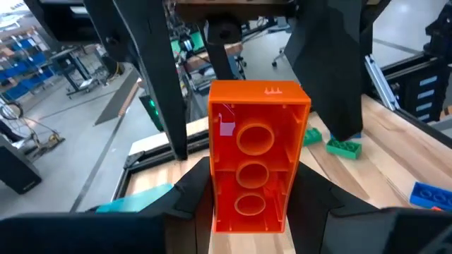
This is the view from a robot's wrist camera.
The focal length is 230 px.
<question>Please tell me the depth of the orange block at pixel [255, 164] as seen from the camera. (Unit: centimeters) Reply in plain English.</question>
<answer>The orange block at pixel [255, 164] appears at a camera distance of 9.0 cm.</answer>
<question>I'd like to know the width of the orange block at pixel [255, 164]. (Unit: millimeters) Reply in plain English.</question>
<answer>The width across the orange block at pixel [255, 164] works out to 32 mm.</answer>
